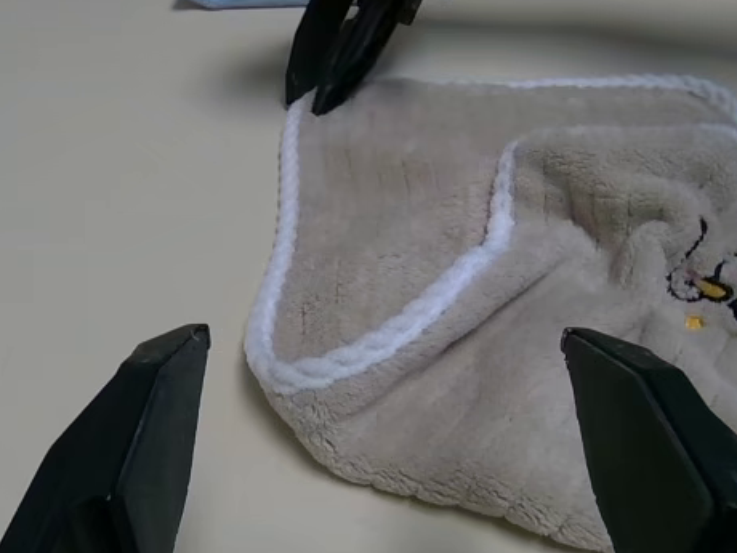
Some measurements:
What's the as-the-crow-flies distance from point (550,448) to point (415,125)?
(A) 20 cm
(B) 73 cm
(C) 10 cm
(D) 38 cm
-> A
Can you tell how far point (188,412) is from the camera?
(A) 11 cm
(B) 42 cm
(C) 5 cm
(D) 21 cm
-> A
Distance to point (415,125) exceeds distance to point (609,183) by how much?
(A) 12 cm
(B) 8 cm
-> B
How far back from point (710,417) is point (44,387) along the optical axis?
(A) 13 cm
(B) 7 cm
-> A
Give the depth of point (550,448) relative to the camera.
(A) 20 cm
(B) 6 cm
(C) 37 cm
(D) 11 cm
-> A
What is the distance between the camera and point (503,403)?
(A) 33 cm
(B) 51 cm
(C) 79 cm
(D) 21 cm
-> D
